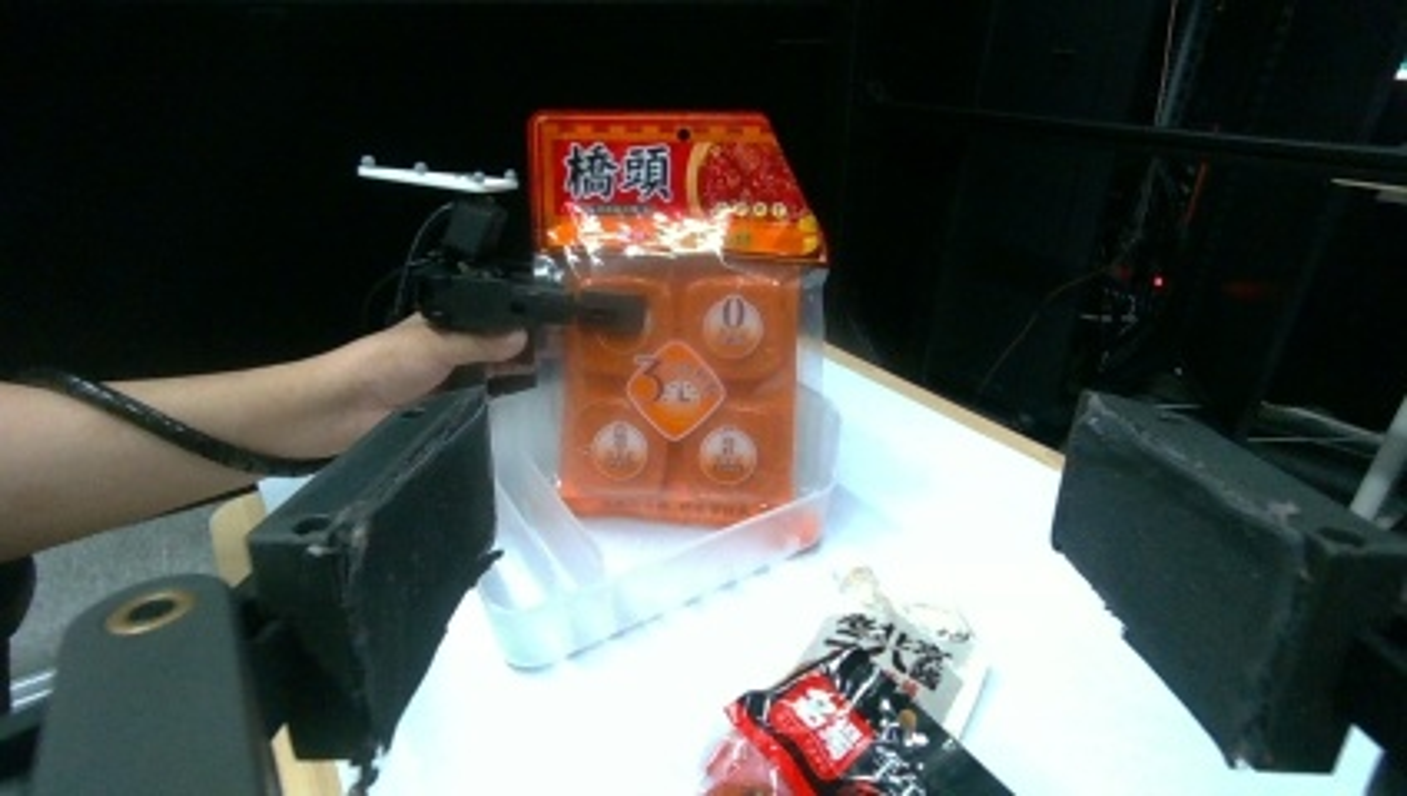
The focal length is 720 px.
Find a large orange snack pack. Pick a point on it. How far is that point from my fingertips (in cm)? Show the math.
Where the fingertips would meet: pixel (759, 439), depth ≈ 11.2 cm
Large orange snack pack: pixel (671, 213), depth ≈ 44.7 cm
Ahead = object depth - fingertip depth = 44.7 - 11.2 = 33.5 cm
Right of the fingertips ≈ -2.7 cm
Down from the fingertips ≈ -12.0 cm
Straight-line distance = sqrt(ahead^2 + right^2 + down^2) = sqrt(33.5^2 + (-2.7)^2 + (-12.0)^2) = 35.7 cm
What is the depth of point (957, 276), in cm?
165.2
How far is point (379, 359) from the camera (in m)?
0.421
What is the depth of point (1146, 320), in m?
1.844
